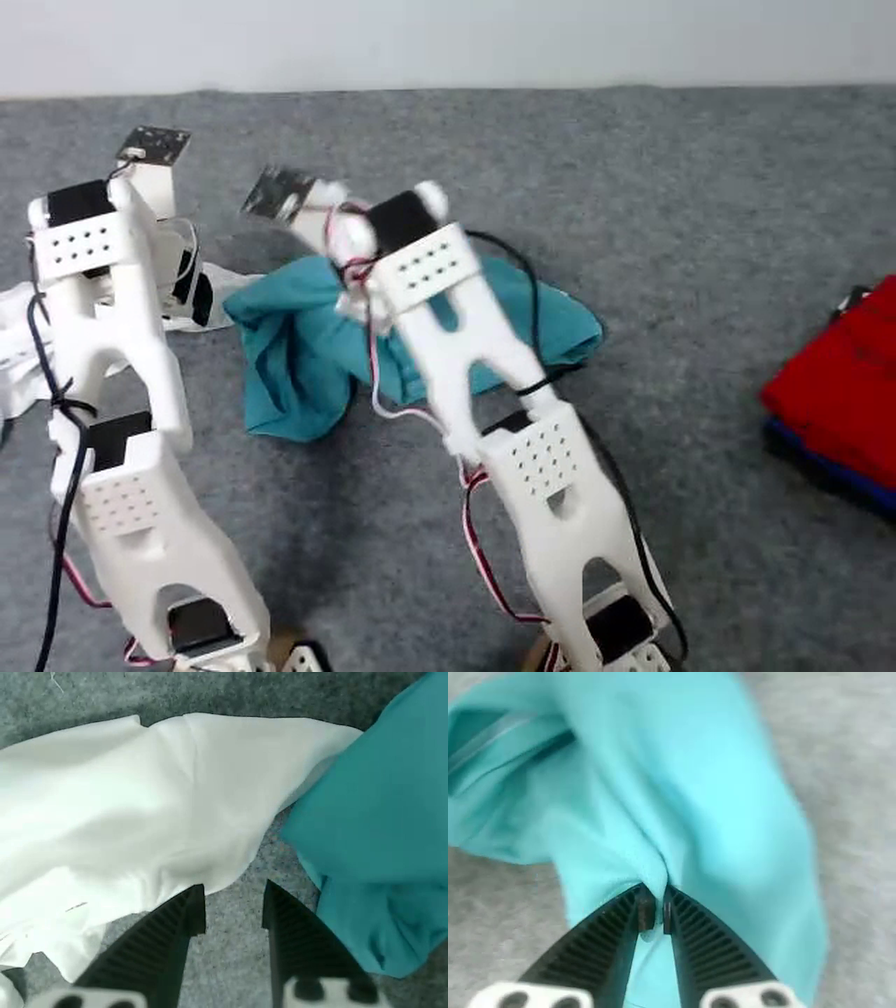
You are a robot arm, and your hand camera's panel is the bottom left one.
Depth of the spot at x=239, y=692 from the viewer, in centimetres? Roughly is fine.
approx. 15 cm
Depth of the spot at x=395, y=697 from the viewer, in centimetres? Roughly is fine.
approx. 15 cm
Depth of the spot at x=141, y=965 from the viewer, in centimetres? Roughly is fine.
approx. 9 cm
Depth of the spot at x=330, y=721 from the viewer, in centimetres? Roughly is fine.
approx. 16 cm
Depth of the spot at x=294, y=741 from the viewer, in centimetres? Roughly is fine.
approx. 15 cm
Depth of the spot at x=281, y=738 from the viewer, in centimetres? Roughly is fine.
approx. 15 cm
